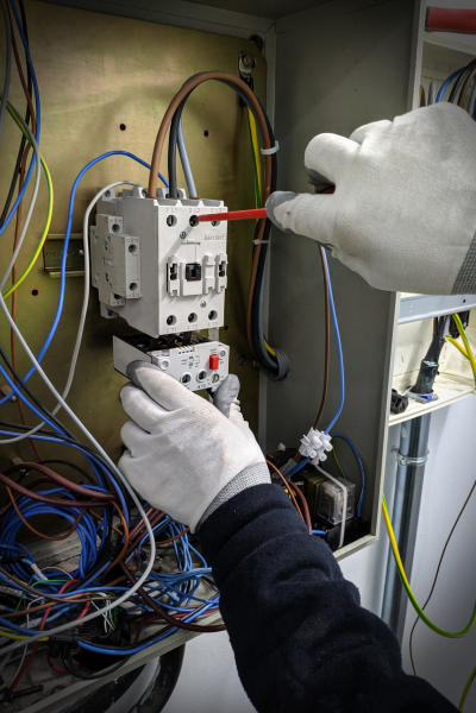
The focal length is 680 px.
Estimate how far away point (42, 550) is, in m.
0.724
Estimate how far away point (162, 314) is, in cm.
61.8
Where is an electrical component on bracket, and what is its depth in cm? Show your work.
Position in the image: (163, 282)
Endpoints: (135, 187), (194, 389)
Size in pixels = sqrt((194 - 135)**2 + (389 - 187)**2) = 210 px
True size ~ 19.6 cm
Depth = focal length * true size / size in pixels = 680 * 19.6 / 210 = 63.5 cm
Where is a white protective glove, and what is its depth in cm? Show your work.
Position in the image: (186, 445)
Endpoints: (127, 366), (231, 497)
Size in pixels = sqrt((231 - 127)**2 + (497 - 366)**2) = 167 px
True size ~ 13.6 cm
Depth = focal length * true size / size in pixels = 680 * 13.6 / 167 = 55.4 cm
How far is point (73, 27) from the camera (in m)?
0.655
